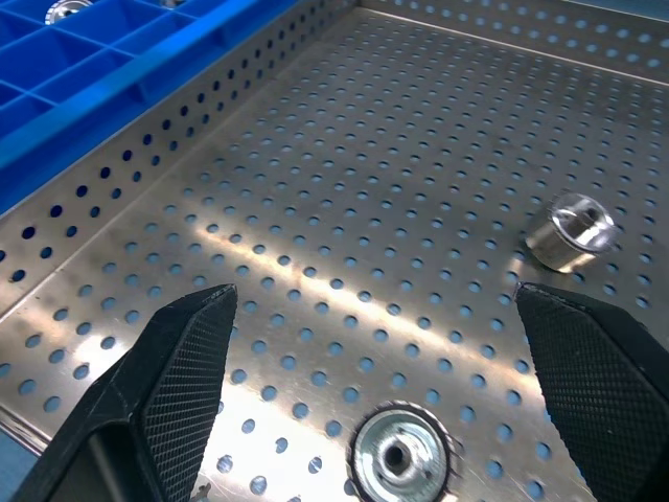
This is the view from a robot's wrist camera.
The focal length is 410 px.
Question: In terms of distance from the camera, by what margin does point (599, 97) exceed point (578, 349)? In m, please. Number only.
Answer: 0.25

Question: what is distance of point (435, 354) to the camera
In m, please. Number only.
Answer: 0.20

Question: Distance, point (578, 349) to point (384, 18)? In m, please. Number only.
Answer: 0.40

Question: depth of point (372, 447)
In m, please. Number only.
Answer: 0.15

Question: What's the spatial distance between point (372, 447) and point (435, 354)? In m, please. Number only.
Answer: 0.06

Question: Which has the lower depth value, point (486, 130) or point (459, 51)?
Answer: point (486, 130)

